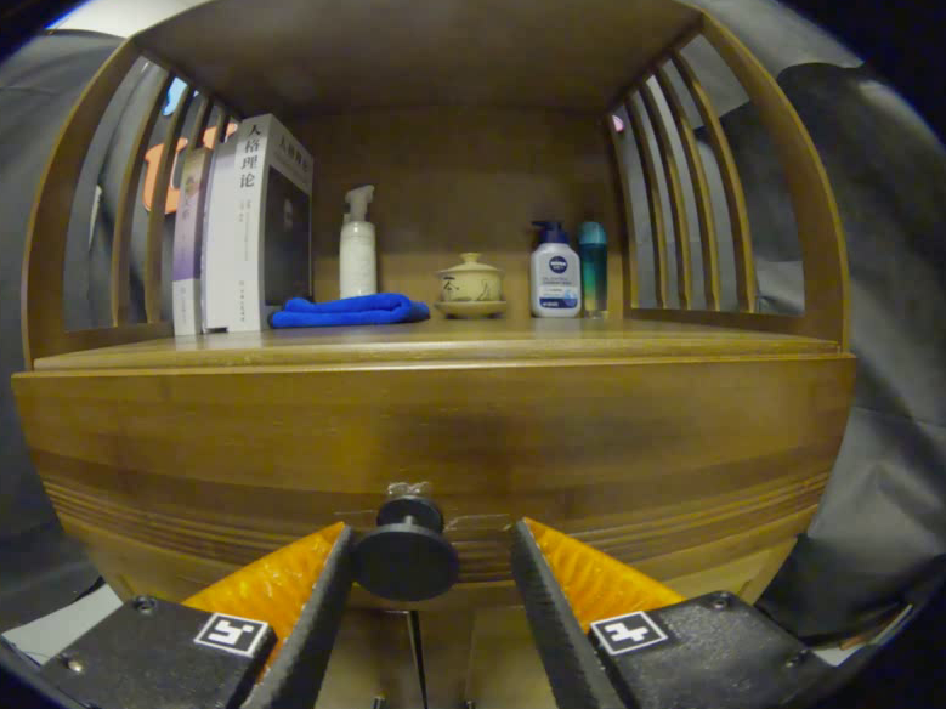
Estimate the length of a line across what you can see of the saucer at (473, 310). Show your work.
True span ≈ 6.9 cm
Edges: (438, 308), (504, 308)
Span in pixels = 504 - 438 = 66 px
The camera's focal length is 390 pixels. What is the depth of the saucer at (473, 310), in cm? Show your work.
Distance = focal length · true span / span in pixels = 390 · 6.9 / 66 = 40.8 cm
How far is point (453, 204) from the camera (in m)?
0.453
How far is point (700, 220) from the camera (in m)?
0.274
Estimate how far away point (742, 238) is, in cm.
22.1
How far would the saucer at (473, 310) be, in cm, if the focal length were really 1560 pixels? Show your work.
Distance = focal length · true span / span in pixels = 1560 · 6.9 / 66 = 163.1 cm
